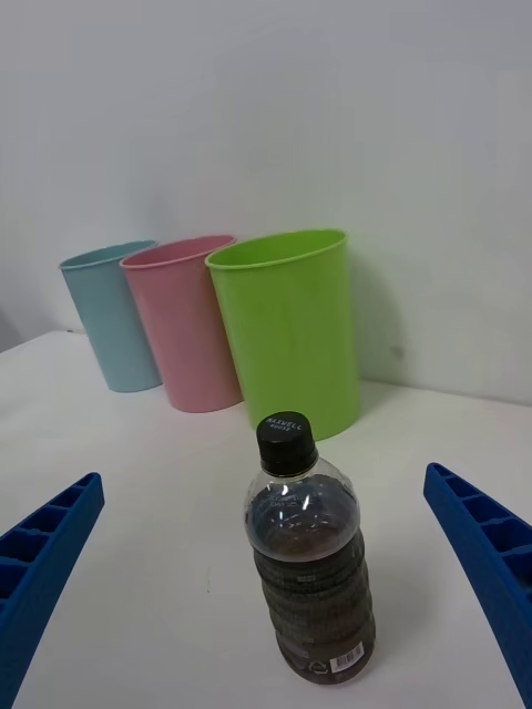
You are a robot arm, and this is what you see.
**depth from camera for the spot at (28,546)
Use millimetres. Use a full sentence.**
The camera is separated from the spot at (28,546) by 107 mm.

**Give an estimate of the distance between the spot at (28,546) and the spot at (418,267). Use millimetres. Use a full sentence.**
The spot at (28,546) and the spot at (418,267) sit about 493 mm from each other.

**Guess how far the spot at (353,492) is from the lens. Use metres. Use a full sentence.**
The z-distance from the camera to the spot at (353,492) is 0.247 m.

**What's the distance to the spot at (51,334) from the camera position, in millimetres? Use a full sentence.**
The depth of the spot at (51,334) is 1139 mm.

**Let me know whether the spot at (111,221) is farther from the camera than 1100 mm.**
no

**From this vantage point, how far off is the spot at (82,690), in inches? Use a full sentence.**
Measured from the camera, the spot at (82,690) is 12.0 in away.

